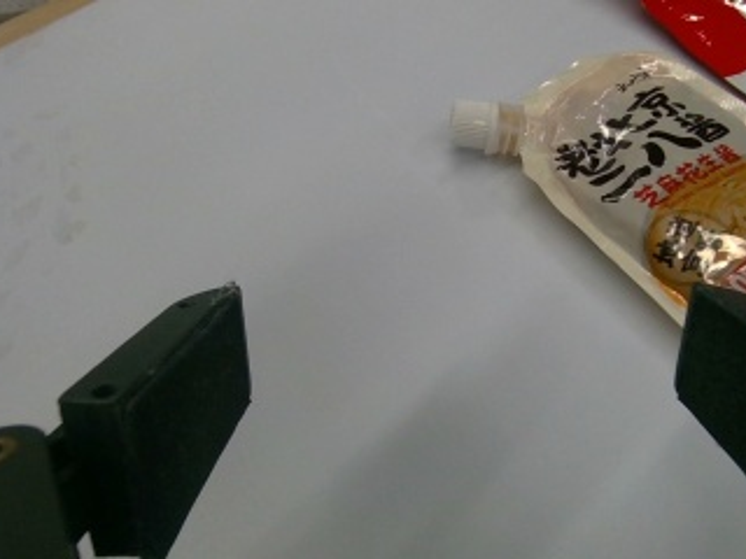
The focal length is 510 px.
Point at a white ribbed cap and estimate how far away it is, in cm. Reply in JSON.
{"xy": [474, 112], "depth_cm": 18.8}
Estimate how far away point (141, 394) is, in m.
0.064
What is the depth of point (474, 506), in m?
0.134
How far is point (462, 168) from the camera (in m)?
0.199
